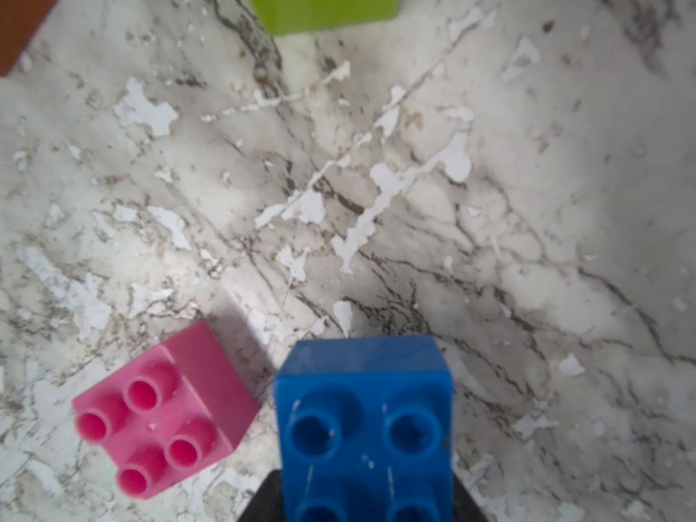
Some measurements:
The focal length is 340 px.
Is the gripper currently to the right of the pink brick, so that it must move left?
Answer:
Yep.
What's the distance to the pink brick from the camera position?
Answer:
0.085 metres.
in the cam frame, jaws up or down toward the pink brick
Answer:
Up.
